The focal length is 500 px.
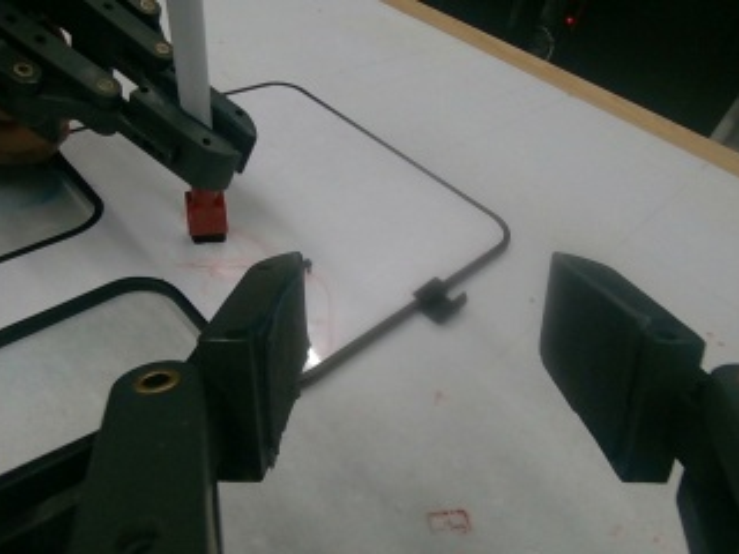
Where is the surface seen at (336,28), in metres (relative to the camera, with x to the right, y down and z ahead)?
(-0.029, -0.221, 0.445)

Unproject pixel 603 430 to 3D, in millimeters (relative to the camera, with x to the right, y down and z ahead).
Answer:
(40, 26, 84)

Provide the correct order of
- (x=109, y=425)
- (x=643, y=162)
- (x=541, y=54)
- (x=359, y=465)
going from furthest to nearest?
(x=541, y=54)
(x=643, y=162)
(x=359, y=465)
(x=109, y=425)

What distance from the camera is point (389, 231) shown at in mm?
252

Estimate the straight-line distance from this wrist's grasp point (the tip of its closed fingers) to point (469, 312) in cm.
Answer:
11.8

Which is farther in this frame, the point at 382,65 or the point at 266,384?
the point at 382,65

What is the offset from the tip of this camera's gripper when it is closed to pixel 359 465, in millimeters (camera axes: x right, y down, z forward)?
(-16, 57, 56)

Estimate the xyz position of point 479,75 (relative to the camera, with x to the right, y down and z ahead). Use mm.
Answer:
(93, -171, 420)

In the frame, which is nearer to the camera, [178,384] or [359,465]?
[178,384]

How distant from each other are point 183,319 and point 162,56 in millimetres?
98

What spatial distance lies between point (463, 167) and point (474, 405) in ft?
0.557

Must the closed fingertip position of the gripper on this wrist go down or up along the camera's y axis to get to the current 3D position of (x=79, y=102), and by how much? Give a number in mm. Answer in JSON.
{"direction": "up", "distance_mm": 64}

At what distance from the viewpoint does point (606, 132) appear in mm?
375

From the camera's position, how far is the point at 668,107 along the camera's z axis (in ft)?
5.078

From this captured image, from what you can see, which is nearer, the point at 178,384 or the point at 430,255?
the point at 178,384

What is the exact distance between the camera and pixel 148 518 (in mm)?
49

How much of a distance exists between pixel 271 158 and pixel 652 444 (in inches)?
9.71

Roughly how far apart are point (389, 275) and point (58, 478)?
0.570 feet

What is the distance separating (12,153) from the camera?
227 mm

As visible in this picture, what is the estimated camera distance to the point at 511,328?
0.222 meters

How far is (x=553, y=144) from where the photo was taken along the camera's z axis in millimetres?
351

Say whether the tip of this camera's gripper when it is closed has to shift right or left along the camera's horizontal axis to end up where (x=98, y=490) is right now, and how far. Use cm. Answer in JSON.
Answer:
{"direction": "left", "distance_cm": 4.0}

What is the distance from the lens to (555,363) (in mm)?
99

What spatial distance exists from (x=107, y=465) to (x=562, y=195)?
11.79 inches

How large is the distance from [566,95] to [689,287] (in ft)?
0.723

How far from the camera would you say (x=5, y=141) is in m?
0.217

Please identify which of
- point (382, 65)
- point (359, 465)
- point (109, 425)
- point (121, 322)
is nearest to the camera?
point (109, 425)
